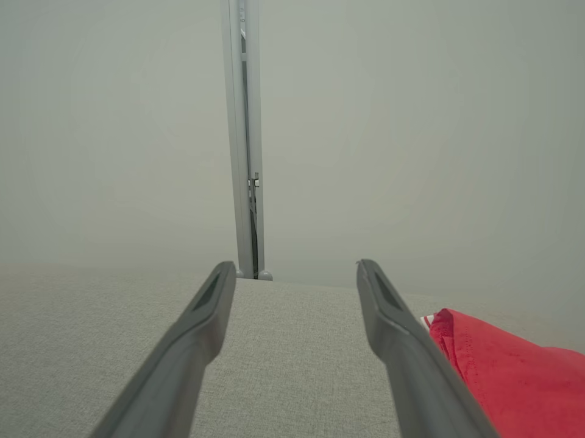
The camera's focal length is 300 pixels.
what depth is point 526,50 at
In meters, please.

approximately 0.547 m

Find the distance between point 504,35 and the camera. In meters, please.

approximately 0.549 m

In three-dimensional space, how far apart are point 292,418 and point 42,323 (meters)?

approximately 0.322 m

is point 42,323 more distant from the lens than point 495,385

yes

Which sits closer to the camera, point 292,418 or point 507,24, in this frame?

point 292,418

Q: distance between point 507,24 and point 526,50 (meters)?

approximately 0.057 m

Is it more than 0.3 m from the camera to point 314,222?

yes

